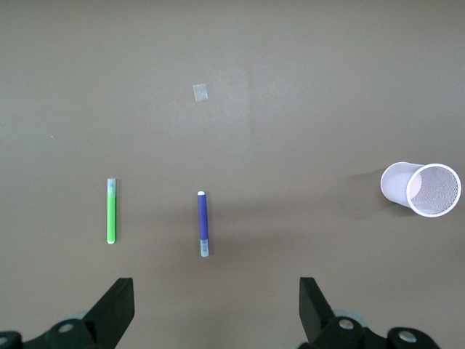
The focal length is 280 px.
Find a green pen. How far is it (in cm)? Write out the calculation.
Location: (112, 181)
Endpoints: (111, 178), (111, 243)
Size in pixels = 243 - 178 = 65 px
Real size ≈ 13.4 cm
Distance from the camera = focal length · real size / size in pixels = 280 · 13.4 / 65 = 57.7 cm
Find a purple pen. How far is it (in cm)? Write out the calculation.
Location: (200, 195)
Endpoints: (201, 191), (205, 256)
Size in pixels = √((205 - 201)² + (256 - 191)²) = 65 px
Real size ≈ 13.4 cm
Distance from the camera = focal length · real size / size in pixels = 280 · 13.4 / 65 = 57.7 cm
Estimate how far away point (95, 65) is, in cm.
53.6
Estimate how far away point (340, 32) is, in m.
0.527
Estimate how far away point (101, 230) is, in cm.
57.4
